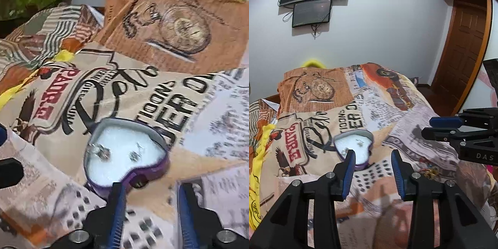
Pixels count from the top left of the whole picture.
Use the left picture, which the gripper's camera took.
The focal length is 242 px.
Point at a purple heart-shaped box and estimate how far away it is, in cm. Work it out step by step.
Location: (126, 153)
Opposite edges: (83, 167), (162, 137)
Size in the image = √((162 - 83)² + (167 - 137)²) = 85 px
Real size ≈ 10.1 cm
Distance from the camera = focal length × real size / size in the image = 242 × 10.1 / 85 = 28.8 cm
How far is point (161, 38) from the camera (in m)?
0.531
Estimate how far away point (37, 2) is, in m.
1.294
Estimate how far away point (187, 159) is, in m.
0.300
